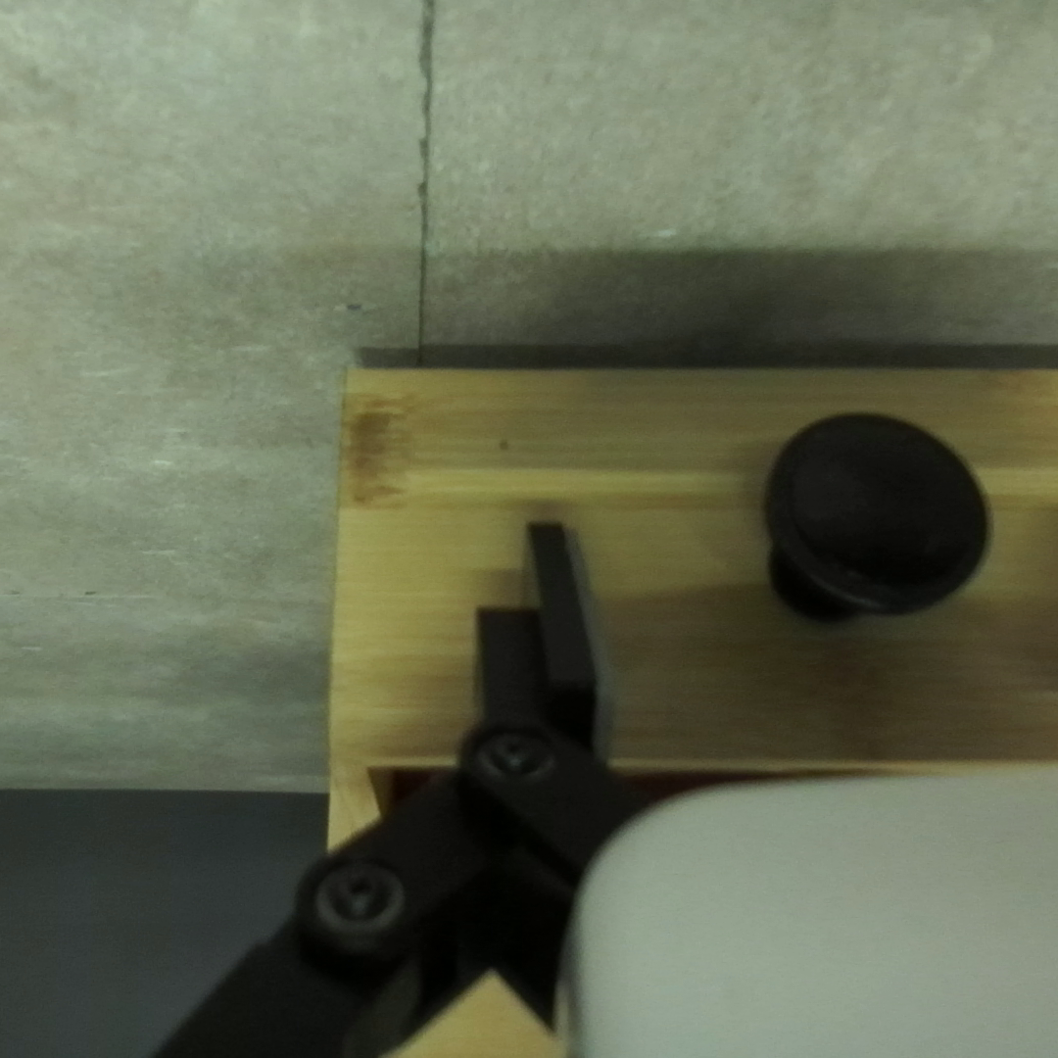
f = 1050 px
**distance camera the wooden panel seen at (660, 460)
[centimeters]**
I'd say 17.4 centimeters.

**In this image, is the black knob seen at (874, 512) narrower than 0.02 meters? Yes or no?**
No

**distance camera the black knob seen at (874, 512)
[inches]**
6.2 inches, roughly.

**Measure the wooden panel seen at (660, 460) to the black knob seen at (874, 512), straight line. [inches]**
Best guess: 1.3 inches.

